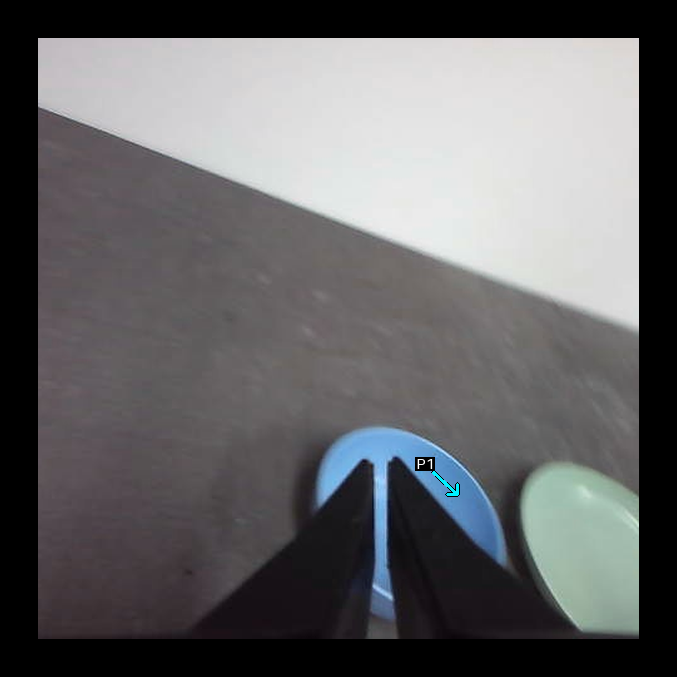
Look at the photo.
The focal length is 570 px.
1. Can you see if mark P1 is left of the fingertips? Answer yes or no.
No.
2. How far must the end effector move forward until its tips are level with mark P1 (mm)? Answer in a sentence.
In the pointing direction, the distance still to close between the jaws and mark P1 is 249 mm.
